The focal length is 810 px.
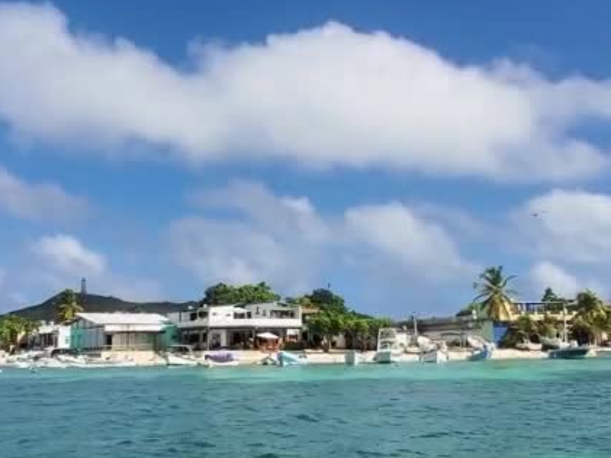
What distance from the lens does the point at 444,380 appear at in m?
48.4

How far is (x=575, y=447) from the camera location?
19.9 m

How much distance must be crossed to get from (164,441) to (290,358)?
53.6 meters

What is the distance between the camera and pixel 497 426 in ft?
79.2

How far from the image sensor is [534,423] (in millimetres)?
24789

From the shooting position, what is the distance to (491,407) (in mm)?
30160

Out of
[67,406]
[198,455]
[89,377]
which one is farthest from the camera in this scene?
[89,377]

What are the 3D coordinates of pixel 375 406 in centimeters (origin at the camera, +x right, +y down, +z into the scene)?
(270, 693, 3164)

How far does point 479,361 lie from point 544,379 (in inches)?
1247

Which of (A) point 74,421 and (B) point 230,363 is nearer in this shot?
(A) point 74,421

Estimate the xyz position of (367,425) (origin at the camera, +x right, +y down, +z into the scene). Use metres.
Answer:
(1.92, 6.09, 25.14)

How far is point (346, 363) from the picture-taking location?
7912 centimetres

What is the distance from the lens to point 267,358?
261 feet

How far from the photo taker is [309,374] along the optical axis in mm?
58915

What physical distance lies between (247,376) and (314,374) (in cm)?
484

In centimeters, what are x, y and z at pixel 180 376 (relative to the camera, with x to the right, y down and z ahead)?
(-929, 1098, 5995)

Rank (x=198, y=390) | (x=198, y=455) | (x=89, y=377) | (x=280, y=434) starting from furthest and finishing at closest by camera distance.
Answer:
(x=89, y=377) → (x=198, y=390) → (x=280, y=434) → (x=198, y=455)

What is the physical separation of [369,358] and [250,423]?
2146 inches

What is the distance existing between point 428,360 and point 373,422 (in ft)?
177

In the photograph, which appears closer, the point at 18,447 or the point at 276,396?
the point at 18,447

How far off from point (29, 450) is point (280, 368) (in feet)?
163

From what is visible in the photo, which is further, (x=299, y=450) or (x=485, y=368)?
(x=485, y=368)

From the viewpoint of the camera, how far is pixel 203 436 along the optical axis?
2296cm
